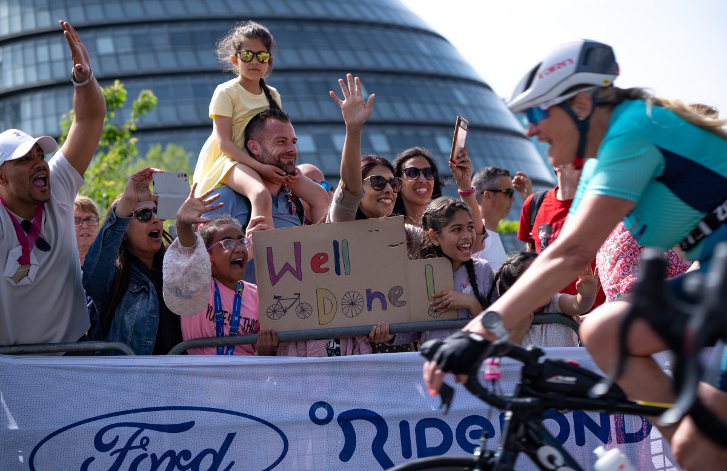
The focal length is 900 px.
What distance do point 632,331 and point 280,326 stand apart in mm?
2480

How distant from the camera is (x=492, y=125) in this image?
140 ft

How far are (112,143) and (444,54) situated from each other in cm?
2400

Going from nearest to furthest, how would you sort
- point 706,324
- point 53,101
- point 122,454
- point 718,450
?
point 706,324 → point 718,450 → point 122,454 → point 53,101

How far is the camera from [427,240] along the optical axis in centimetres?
543

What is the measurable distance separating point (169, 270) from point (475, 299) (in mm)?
1701

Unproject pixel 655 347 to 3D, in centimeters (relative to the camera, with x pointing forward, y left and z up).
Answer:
(295, -96, -37)

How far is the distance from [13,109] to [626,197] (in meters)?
37.4

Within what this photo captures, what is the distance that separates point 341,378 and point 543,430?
200 cm

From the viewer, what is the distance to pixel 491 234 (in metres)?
7.31

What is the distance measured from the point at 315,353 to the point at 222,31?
3611cm

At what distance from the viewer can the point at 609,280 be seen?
16.6 ft

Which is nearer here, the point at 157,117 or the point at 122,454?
the point at 122,454

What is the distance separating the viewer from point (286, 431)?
4758 mm

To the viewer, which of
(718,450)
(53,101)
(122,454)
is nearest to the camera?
(718,450)

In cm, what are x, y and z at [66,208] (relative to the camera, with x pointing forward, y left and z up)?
(522, 172, 16)

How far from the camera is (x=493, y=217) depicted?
7.77 m

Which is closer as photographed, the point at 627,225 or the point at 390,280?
the point at 627,225

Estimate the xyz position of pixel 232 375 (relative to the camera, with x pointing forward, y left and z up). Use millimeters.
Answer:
(4812, 698, -749)

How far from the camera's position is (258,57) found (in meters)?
6.55

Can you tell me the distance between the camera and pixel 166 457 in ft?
15.4

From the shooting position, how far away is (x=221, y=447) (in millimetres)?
4703

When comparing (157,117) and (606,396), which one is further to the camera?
(157,117)
